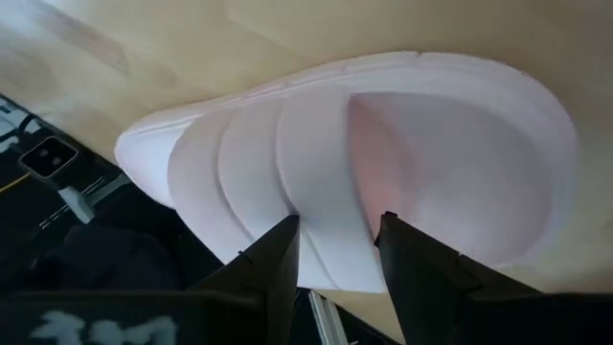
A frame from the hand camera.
### From where this photo was taken, how far away is the surface at (x=297, y=157)?
A. 7cm
B. 11cm
B

### So how far away from us is the surface at (x=319, y=81) in this picture?
A. 11cm
B. 7cm
C. 18cm
A

### The surface at (x=343, y=300) farther than the surface at (x=185, y=95) by?
A. 9cm
B. 2cm
C. 5cm
A

### Can you tell how far the surface at (x=392, y=278) is from the camera?
A. 6cm
B. 9cm
B

